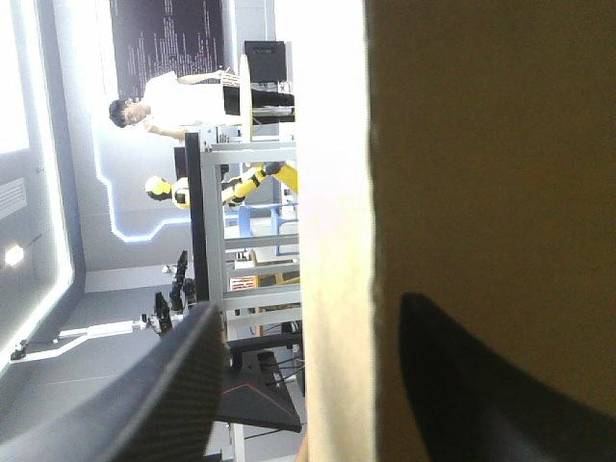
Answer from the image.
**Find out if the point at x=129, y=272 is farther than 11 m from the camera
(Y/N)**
N

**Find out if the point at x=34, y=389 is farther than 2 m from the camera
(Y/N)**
Y

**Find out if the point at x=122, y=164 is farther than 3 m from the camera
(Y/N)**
Y

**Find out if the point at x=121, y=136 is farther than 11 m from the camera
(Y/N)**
N

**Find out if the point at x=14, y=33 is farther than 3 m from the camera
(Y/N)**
Y

